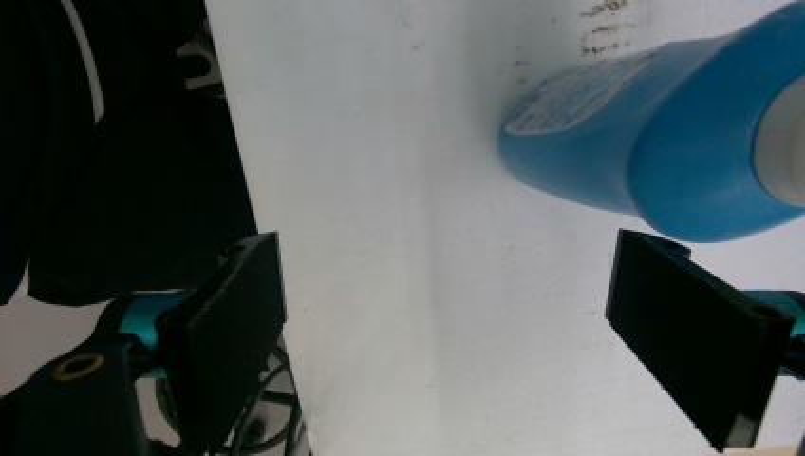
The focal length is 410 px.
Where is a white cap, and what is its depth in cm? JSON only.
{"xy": [781, 130], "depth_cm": 8.8}
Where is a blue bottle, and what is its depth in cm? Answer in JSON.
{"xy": [655, 135], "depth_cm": 11.0}
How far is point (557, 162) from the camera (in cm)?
17.2
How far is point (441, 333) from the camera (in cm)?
29.6
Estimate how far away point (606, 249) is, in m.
0.28
